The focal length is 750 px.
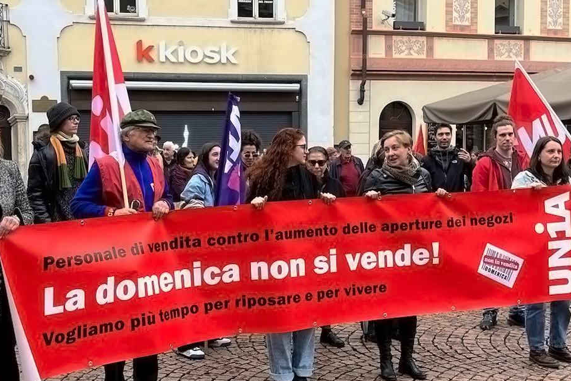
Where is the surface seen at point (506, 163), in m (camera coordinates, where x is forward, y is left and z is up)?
(7.46, -2.18, 0.27)

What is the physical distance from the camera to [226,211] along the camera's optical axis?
501 cm

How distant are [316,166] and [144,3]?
12.3m

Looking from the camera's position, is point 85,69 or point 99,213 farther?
point 85,69

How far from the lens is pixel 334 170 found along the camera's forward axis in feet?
34.8

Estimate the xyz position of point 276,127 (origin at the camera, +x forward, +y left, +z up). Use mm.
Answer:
(18251, 213, 1517)

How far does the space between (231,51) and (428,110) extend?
17.3 feet

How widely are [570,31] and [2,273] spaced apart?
744 inches

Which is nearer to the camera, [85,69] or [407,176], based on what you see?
[407,176]

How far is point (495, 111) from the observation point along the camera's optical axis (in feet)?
41.6

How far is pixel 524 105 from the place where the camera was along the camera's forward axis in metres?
7.76

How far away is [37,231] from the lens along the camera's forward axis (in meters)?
4.28

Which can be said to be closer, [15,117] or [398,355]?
[398,355]

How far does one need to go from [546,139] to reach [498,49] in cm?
1410

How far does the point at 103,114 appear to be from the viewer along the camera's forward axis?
5.12 metres

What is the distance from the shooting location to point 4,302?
13.6 ft

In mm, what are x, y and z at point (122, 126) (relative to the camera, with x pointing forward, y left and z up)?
(5032, 1094, 428)

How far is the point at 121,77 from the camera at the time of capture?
522 centimetres

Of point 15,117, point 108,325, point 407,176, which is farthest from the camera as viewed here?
point 15,117

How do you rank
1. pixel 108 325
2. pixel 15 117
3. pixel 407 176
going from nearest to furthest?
pixel 108 325
pixel 407 176
pixel 15 117

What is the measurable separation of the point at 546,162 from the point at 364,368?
2.15m

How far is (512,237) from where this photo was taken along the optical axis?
19.1 feet

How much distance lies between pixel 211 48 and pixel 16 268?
44.3 ft
